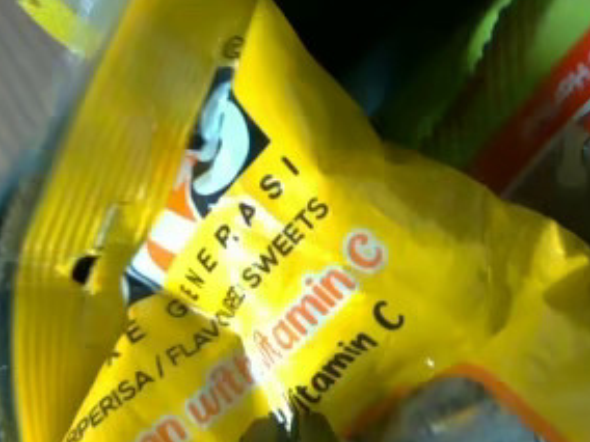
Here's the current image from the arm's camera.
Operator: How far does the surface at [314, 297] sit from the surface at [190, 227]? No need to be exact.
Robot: 2 cm
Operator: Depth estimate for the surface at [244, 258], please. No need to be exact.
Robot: 10 cm
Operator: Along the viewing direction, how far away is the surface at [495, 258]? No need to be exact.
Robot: 9 cm
